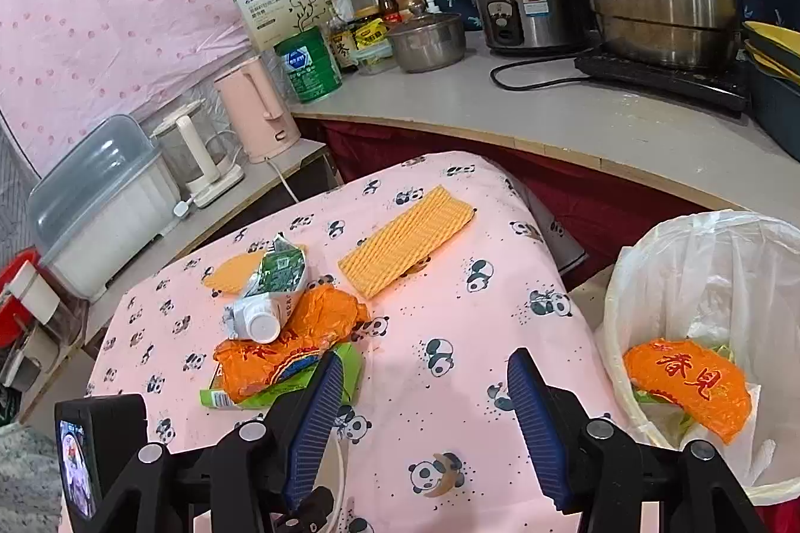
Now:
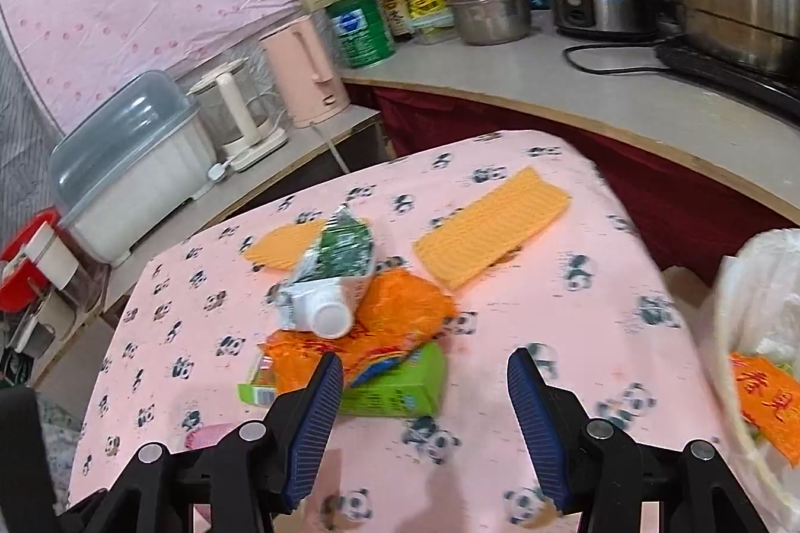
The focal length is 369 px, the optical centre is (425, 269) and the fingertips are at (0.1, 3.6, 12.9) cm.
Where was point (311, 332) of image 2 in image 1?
[250, 339]
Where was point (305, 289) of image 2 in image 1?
[243, 303]
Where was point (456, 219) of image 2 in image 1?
[375, 238]
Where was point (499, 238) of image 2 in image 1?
[409, 251]
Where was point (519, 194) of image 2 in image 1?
[430, 212]
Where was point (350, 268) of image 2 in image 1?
[284, 286]
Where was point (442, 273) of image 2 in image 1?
[360, 285]
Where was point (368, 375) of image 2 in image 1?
[291, 370]
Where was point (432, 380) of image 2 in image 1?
[348, 374]
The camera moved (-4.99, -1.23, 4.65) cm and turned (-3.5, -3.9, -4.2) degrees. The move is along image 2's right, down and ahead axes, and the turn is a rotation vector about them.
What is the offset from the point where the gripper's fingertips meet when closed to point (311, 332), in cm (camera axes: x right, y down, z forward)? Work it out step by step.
Same point in image 1: (250, 339)
Lens distortion: too large to triangulate
Estimated depth ≈ 24.7 cm
Right of the camera ≈ -8.0 cm
Down from the camera ≈ 4.4 cm
From the fingertips = (right, down, depth) - fingertips = (-8.0, 4.4, 24.7) - (0.1, 3.6, 12.9) = (-8.1, 0.8, 11.8) cm
Between the fingers? no
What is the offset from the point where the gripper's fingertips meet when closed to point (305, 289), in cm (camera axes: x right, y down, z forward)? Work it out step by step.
Same point in image 1: (243, 303)
Lens distortion: too large to triangulate
Estimated depth ≈ 23.3 cm
Right of the camera ≈ -7.9 cm
Down from the camera ≈ 1.3 cm
From the fingertips = (right, down, depth) - fingertips = (-7.9, 1.3, 23.3) - (0.1, 3.6, 12.9) = (-8.0, -2.3, 10.4) cm
Between the fingers? no
